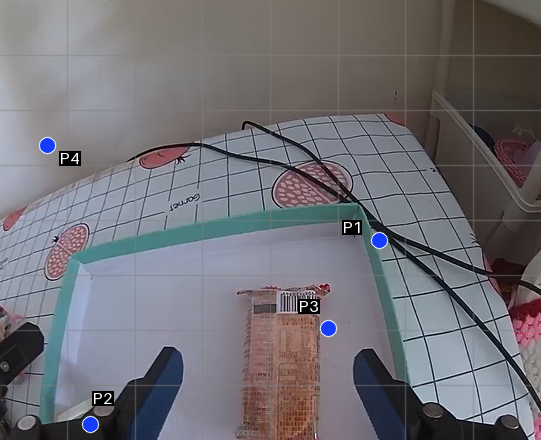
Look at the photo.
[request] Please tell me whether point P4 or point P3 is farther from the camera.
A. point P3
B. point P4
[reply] B. point P4
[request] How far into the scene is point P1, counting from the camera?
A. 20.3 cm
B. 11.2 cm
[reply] A. 20.3 cm
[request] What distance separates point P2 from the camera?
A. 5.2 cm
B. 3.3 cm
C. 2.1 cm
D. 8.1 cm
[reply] A. 5.2 cm
